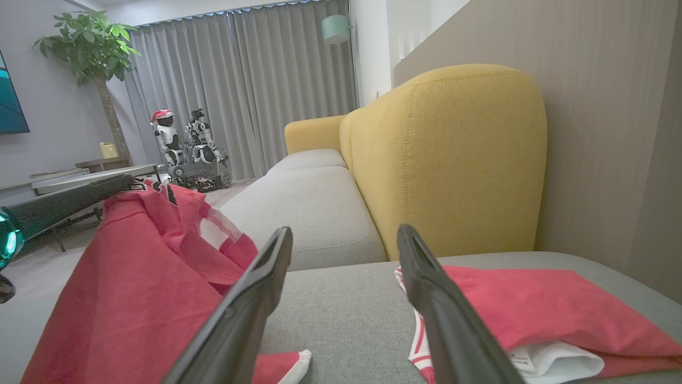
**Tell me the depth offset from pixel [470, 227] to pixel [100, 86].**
219.6 centimeters

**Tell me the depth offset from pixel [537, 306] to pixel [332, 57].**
310.2 centimeters

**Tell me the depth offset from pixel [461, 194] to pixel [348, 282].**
-12.9 centimeters

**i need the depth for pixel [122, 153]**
275.7 centimeters

